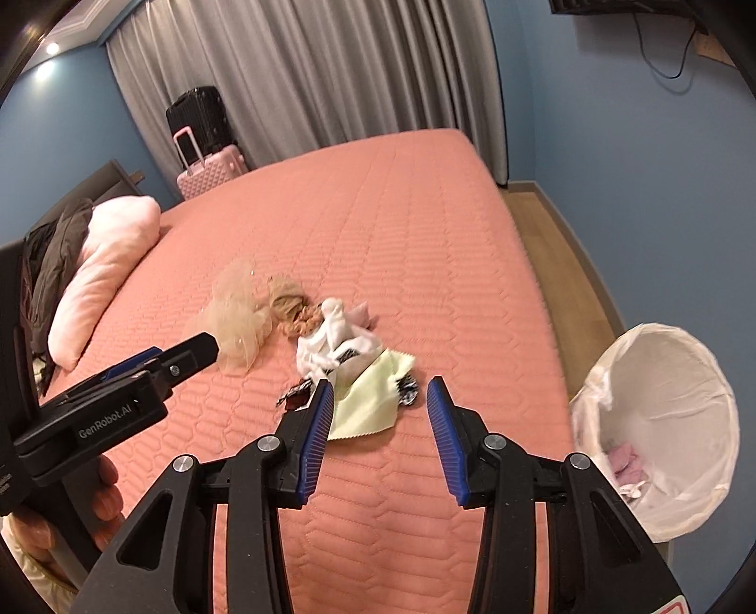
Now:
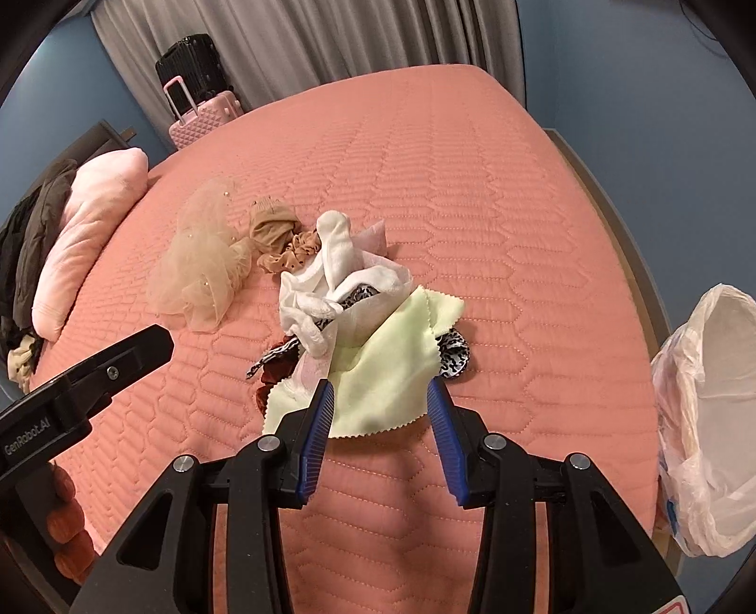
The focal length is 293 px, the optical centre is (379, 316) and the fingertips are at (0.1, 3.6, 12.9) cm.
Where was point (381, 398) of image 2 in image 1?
[361, 416]
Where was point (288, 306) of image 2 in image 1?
[306, 361]
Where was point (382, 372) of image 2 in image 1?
[362, 401]
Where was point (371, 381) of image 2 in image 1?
[355, 406]
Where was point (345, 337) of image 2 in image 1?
[341, 381]
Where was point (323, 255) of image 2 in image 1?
[326, 328]
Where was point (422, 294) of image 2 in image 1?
[388, 354]
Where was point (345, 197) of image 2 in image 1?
[340, 276]
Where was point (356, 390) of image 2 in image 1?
[346, 411]
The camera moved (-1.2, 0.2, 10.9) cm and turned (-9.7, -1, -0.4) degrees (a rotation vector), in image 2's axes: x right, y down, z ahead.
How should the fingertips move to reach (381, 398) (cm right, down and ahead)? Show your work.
Match in image 1: (361, 416)
Lens distortion: too large to triangulate
Depth by eye ≈ 14.3 cm
Right of the camera = (x − centre x) × depth ÷ focal length = (381 − 379) × 14.3 ÷ 293 = 0.1 cm
Down from the camera = (y − centre y) × depth ÷ focal length = (398 − 316) × 14.3 ÷ 293 = 4.0 cm
From the fingertips = (right, down, depth) − fingertips = (0.1, 4.0, 14.3) − (0.1, 3.6, 12.9) = (0.0, 0.4, 1.4) cm
If I closed now, would that point be between the fingertips? maybe
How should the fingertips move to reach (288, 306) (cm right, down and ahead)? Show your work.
Match in image 1: (306, 361)
Lens distortion: small
With the camera's turn undone = (306, 361) rotated by (9.7, 1, 0.4) degrees = (312, 310)
Disparity in x = 312 − 288 = 24 px
Pixels from centre = 312 − 379 = -67 px
Depth = (focal length × move right − pixels from centre × move ahead) ÷ disparity = (293 × (-1.2) − (-67) × 10.9) ÷ 24 = (-351.6 − (-730.3)) ÷ 24 = 378.7 ÷ 24 = 15.8 cm
Right of the camera = (x − centre x) × depth ÷ focal length = (288 − 379) × 15.8 ÷ 293 = -4.9 cm
Down from the camera = (y − centre y) × depth ÷ focal length = (306 − 316) × 15.8 ÷ 293 = -0.5 cm
From the fingertips = (right, down, depth) − fingertips = (-4.9, -0.5, 15.8) − (0.1, 3.6, 12.9) = (-5.0, -4.1, 2.9) cm
If I closed now, would that point be between the fingertips? no
